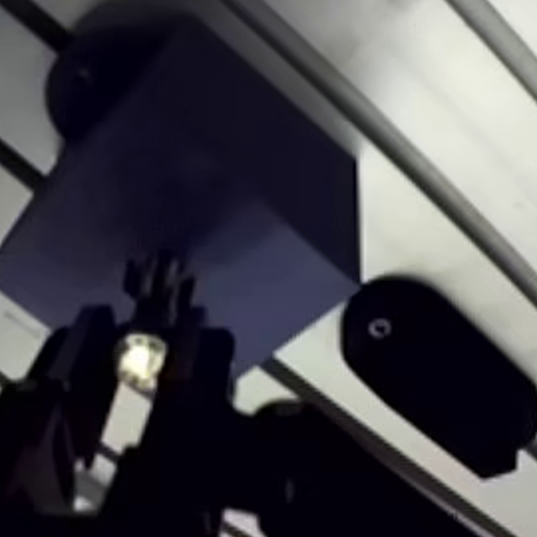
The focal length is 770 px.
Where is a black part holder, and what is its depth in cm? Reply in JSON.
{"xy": [440, 374], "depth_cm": 28.2}
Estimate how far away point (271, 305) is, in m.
0.199
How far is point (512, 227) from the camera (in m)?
0.259
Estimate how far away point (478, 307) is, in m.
0.281
